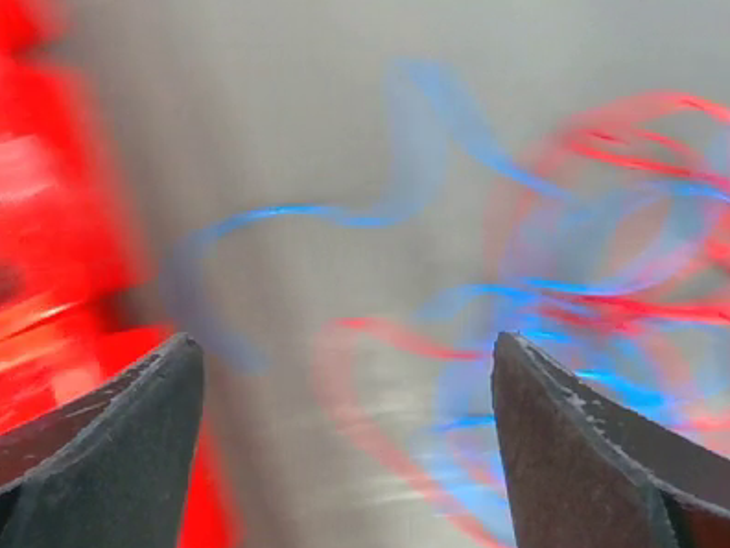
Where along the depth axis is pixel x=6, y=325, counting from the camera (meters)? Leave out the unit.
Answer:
0.252
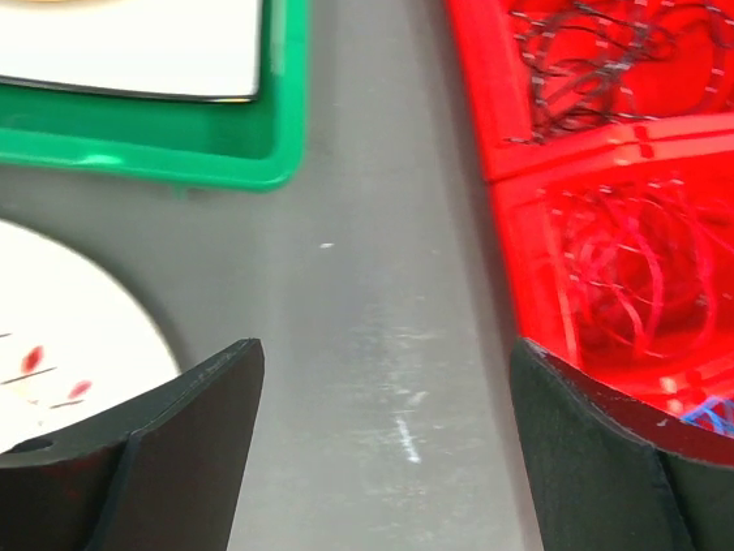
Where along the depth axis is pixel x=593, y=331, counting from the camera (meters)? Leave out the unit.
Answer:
0.306
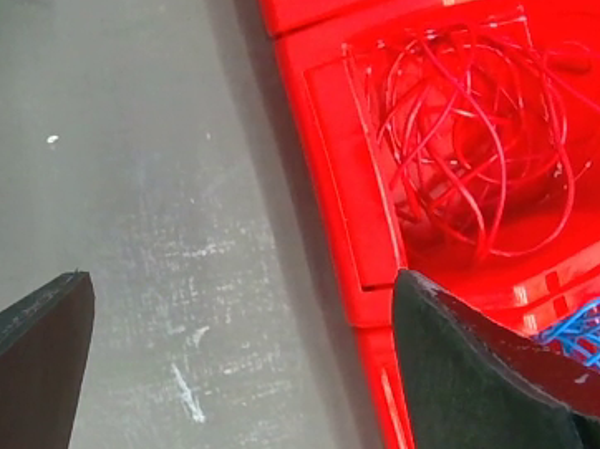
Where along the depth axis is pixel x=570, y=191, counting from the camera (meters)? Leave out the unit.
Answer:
0.313
